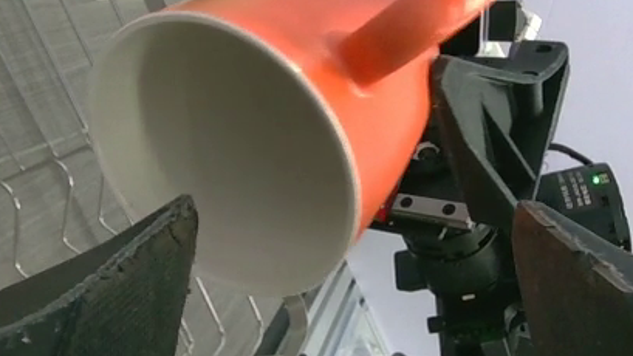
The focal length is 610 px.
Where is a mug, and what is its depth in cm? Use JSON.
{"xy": [268, 96], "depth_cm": 15.7}
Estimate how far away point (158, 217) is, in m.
0.131
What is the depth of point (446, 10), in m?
0.143
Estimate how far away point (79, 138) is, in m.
0.439
